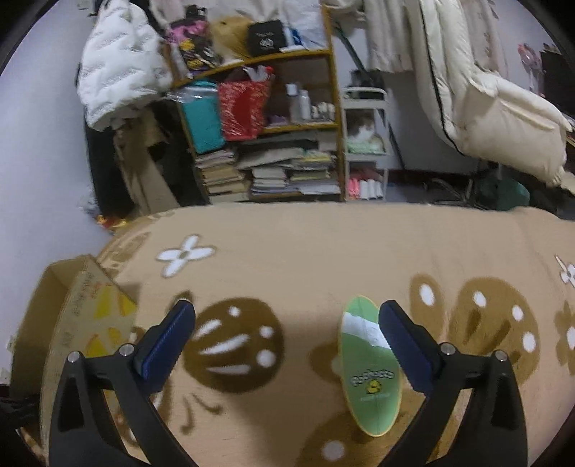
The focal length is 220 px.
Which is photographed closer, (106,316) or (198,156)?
(106,316)

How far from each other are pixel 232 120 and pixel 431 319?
0.878 meters

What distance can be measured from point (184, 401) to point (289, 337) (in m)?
0.130

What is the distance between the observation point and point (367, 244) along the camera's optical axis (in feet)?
0.943

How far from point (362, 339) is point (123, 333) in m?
0.276

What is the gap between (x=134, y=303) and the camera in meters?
0.241

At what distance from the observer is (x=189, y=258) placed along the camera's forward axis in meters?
0.312

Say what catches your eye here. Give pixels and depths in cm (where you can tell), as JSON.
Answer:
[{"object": "cluttered bookshelf", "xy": [270, 144], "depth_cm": 96.4}, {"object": "green oval case", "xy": [370, 370], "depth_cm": 16.2}, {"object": "small white cart", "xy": [365, 144], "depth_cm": 83.9}, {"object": "box", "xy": [72, 316]}, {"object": "tan rug", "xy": [323, 252], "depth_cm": 28.8}]

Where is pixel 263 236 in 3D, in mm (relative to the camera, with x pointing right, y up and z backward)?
(-36, 3, -328)

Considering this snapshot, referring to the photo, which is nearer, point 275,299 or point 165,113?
point 275,299

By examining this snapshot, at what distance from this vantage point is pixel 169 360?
71mm

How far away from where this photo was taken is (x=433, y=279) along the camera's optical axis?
223mm

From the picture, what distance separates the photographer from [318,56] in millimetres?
691

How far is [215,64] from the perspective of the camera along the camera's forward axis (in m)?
0.703

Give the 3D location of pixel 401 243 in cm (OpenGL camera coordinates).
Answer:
(15.7, -0.7, -27.9)

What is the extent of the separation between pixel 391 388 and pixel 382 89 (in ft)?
2.967

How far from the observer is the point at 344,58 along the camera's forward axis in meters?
0.792

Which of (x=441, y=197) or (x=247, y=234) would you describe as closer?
(x=247, y=234)
